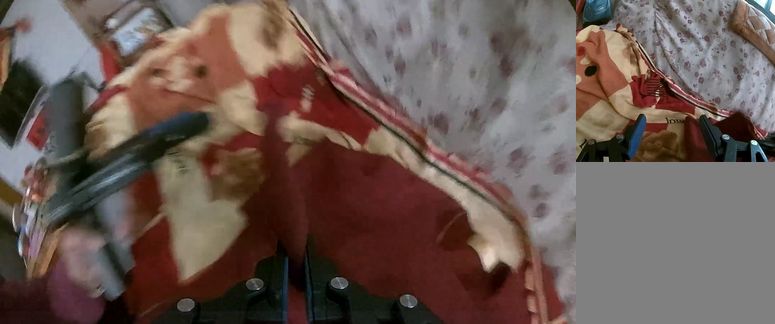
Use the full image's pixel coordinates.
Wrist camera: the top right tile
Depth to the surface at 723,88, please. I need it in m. ~0.347 meters
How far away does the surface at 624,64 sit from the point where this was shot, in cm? ~26.3 centimeters
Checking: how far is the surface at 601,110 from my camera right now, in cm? ~17.0 centimeters
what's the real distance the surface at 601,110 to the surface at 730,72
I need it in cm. ~41.3 centimeters
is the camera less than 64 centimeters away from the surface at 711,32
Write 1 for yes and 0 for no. 1
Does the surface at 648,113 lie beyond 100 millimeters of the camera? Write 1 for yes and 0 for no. 1
